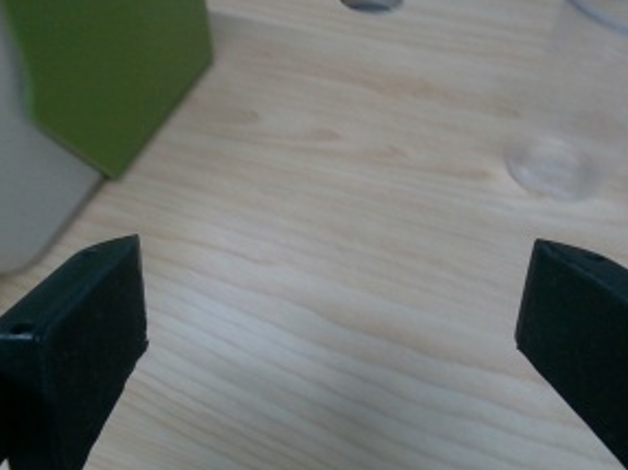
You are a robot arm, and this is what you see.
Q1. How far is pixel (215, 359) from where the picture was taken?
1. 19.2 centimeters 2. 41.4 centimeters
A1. 1

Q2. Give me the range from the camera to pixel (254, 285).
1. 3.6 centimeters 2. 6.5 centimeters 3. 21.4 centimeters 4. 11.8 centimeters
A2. 3

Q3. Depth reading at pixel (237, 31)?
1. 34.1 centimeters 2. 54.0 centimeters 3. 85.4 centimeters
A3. 1

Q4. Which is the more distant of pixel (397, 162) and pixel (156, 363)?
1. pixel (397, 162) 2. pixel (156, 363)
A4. 1

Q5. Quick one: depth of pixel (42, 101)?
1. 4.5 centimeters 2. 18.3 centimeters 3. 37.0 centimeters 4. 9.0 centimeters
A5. 2

